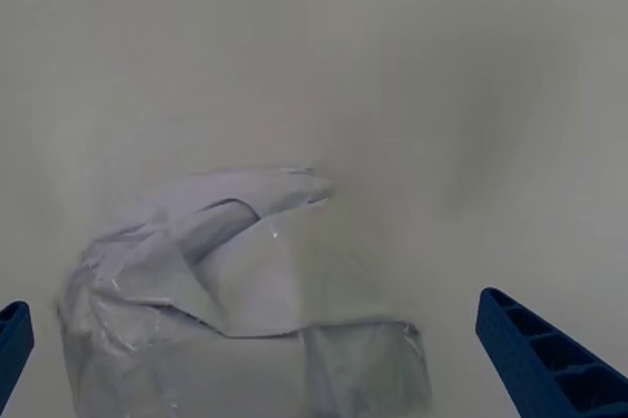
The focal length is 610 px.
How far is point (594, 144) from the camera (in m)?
0.161
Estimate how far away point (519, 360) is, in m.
0.116
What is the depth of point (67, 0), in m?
0.161
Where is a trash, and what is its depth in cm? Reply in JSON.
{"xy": [247, 384], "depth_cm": 9.4}
